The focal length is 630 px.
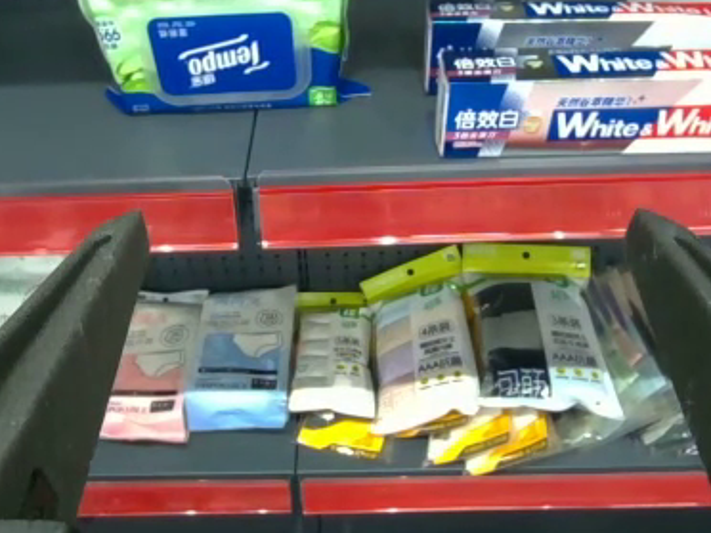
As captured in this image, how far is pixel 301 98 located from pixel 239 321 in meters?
0.401

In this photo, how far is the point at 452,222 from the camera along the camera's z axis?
38.5 cm

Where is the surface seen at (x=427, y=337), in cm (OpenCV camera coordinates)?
(8.3, 8.1, 72.8)

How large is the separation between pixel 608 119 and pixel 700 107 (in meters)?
0.054

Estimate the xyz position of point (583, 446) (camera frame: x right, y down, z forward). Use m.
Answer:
(0.238, 0.187, 0.662)

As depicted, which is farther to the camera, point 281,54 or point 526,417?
point 526,417

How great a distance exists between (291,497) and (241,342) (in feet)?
0.615

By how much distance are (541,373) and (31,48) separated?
0.572 meters

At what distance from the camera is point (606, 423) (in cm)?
64.7

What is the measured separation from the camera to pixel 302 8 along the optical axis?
0.396 metres

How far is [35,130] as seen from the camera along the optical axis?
435 mm

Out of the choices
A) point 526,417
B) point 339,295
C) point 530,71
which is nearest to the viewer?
point 530,71

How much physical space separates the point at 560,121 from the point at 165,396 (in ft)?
1.761

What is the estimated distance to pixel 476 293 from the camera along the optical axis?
2.496 feet

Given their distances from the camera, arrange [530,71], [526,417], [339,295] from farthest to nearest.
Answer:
1. [339,295]
2. [526,417]
3. [530,71]

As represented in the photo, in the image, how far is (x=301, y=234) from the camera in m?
0.388

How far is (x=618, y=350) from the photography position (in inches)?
28.42

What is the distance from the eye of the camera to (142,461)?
0.707m

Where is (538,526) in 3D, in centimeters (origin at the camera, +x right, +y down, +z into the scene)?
(25.1, 35.6, 87.2)

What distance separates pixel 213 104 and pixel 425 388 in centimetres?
38.8

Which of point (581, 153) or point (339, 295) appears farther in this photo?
point (339, 295)

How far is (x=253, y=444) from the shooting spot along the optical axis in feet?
2.344

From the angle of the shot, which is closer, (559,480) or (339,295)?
(559,480)
